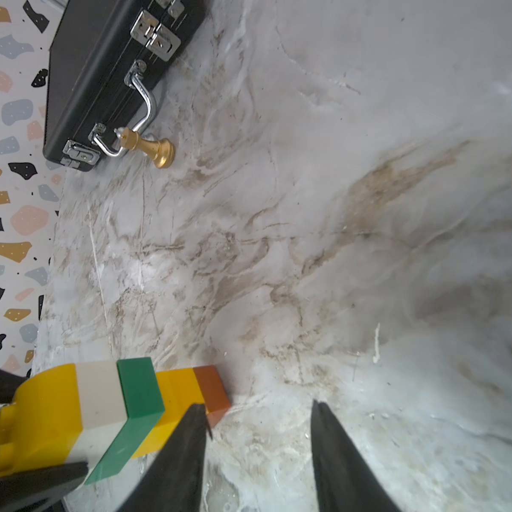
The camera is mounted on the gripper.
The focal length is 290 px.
Input: Is the gripper more to the left than the black case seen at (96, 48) is? True or false?
Output: False
Input: tcp to the black case along the approach axis, how far
Use centimetres. Leave out the unit.
Output: 28.4
Input: In the camera's picture, would you move the gripper up or down to point at the black case?
Output: up
